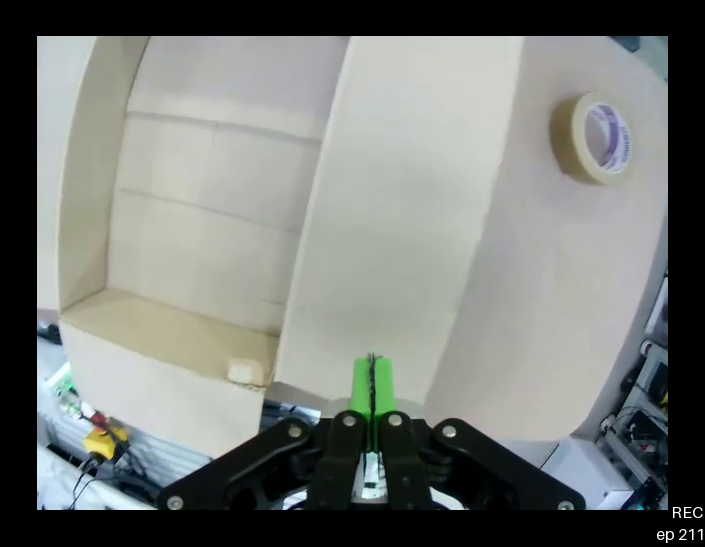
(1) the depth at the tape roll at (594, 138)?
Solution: ~13.3 inches
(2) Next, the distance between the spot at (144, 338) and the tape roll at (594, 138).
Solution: ~22.2 inches
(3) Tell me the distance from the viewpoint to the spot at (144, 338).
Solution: ~12.2 inches
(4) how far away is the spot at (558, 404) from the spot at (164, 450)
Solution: ~30.1 inches
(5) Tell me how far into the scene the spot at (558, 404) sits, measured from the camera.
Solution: ~17.1 inches
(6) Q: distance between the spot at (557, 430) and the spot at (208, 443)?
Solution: ~19.4 inches
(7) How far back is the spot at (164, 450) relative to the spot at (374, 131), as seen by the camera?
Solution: ~15.1 inches
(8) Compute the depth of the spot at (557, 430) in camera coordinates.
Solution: ~17.7 inches
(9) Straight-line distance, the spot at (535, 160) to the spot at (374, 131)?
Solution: ~8.6 inches
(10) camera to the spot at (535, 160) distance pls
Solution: ~13.7 inches
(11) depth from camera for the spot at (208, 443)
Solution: ~12.8 inches
